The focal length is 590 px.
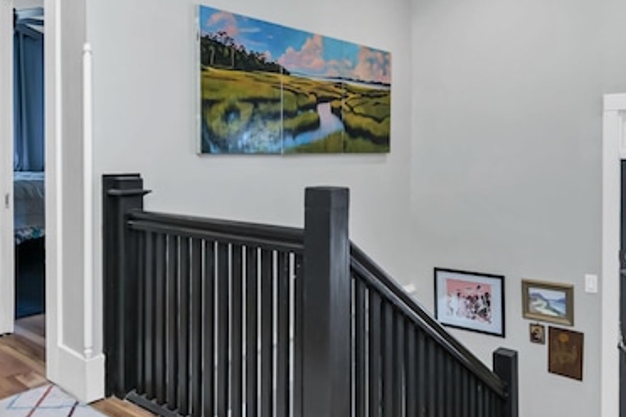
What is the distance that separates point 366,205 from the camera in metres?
4.77

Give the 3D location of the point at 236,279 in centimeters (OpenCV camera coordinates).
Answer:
(-30, 28, 232)

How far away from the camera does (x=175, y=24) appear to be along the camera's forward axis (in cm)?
312

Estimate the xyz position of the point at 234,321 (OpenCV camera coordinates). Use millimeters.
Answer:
(-312, 449, 2342)

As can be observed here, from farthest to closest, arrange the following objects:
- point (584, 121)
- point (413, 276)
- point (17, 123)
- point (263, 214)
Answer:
point (17, 123) > point (413, 276) > point (584, 121) > point (263, 214)

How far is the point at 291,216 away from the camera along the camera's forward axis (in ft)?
13.1

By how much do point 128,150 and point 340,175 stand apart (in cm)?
190

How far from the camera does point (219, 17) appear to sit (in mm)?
3333

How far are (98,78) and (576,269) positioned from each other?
367 centimetres

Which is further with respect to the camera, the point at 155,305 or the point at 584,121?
the point at 584,121

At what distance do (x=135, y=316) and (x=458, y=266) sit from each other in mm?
3139

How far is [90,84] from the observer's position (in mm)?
2722

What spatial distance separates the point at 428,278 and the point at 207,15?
310cm

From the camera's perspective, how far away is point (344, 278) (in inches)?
80.3

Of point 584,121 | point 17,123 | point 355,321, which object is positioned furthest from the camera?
point 17,123

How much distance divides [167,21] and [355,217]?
7.17ft

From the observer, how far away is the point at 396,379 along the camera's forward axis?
234 centimetres

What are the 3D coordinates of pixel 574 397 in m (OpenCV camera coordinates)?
(1.99, 1.43, 4.57)

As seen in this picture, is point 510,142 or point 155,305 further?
point 510,142

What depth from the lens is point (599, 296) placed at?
14.5ft

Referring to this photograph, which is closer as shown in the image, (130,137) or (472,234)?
(130,137)

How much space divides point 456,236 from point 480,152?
75 centimetres

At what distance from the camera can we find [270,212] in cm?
382
